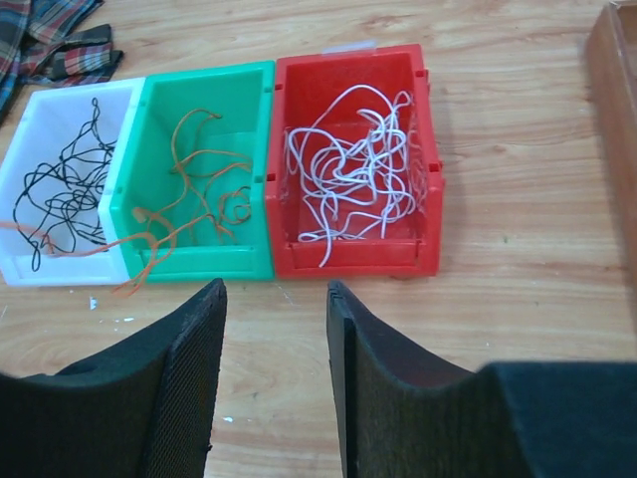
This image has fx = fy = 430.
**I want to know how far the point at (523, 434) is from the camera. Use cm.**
3.2 centimetres.

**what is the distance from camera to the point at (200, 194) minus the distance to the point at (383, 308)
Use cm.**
6.7 centimetres.

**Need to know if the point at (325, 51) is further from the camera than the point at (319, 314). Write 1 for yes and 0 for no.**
1

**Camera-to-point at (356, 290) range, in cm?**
34.4 centimetres.

